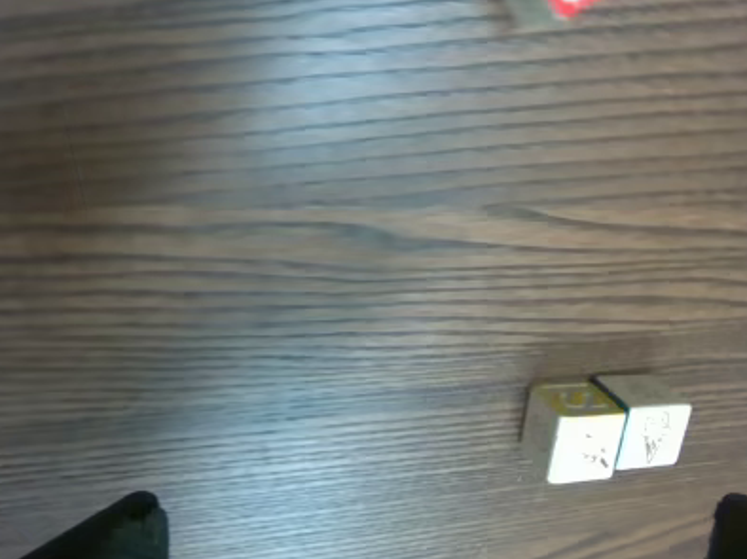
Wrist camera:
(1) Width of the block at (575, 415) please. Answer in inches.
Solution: 1.6 in.
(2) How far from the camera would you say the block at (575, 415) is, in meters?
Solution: 0.240 m.
